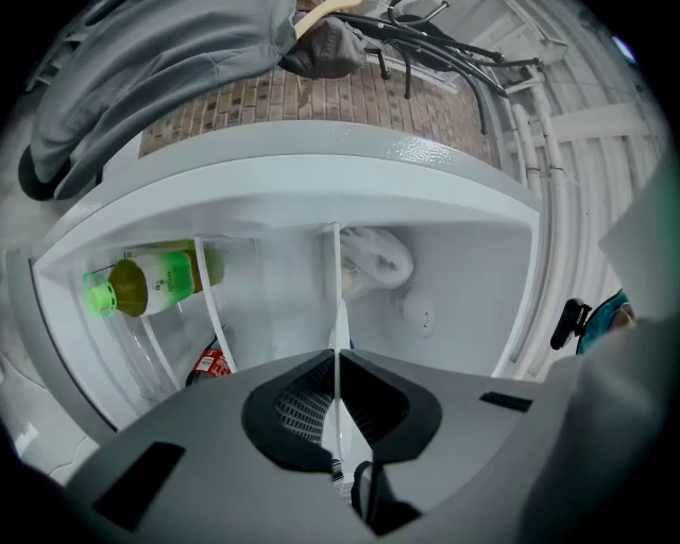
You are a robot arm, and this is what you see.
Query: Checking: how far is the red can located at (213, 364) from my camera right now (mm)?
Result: Approximately 281 mm.
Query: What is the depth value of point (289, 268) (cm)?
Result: Point (289, 268) sits about 49.3 cm away.
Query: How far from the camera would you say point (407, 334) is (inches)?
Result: 15.8 in from the camera.
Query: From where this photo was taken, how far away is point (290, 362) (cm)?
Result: It's roughly 8.5 cm from the lens.
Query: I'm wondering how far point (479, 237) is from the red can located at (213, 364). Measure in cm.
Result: Roughly 57.8 cm in a straight line.
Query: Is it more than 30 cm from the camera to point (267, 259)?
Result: yes
